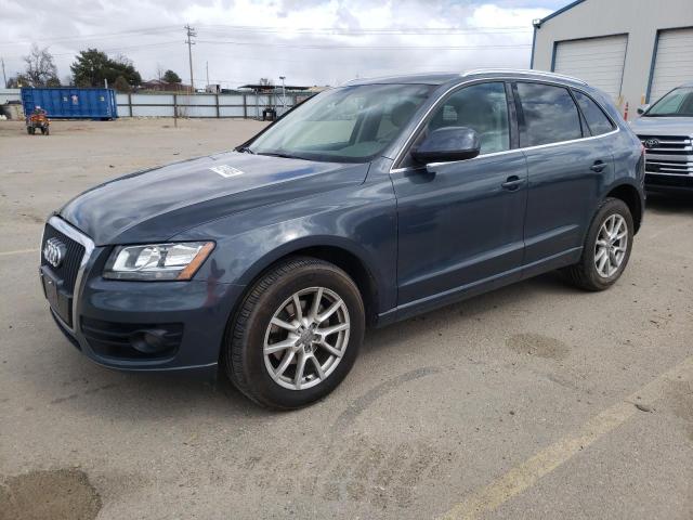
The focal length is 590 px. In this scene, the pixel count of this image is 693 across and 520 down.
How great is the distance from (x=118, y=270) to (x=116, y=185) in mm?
1037

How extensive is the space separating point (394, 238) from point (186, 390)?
143cm

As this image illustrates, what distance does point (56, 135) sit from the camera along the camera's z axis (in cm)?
2559

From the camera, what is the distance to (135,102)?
1802 inches

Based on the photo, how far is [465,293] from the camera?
3.76m

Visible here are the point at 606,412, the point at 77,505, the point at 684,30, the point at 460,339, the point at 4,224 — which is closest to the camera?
the point at 77,505

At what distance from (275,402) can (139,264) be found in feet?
3.12

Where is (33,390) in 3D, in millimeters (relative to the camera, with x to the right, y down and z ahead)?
(-1737, 723, 3248)

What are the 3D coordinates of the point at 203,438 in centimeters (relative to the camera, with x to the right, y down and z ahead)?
(-70, 86, 284)

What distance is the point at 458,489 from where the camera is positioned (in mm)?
2479

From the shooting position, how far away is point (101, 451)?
2727mm

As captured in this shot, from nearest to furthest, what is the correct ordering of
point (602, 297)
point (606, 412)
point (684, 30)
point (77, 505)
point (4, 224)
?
point (77, 505) < point (606, 412) < point (602, 297) < point (4, 224) < point (684, 30)

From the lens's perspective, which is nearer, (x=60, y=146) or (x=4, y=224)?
(x=4, y=224)

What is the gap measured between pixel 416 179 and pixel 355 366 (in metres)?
1.18

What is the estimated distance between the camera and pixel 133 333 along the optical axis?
2.64 metres

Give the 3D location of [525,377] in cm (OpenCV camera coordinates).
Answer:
(105, 69, 344)

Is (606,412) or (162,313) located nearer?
(162,313)

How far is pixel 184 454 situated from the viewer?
2717 mm

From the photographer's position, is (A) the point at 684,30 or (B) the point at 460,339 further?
(A) the point at 684,30

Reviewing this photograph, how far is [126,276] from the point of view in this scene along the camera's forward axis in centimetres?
263

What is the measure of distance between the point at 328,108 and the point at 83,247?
6.71ft

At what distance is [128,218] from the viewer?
2850 mm

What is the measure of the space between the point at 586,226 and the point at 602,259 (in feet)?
1.45
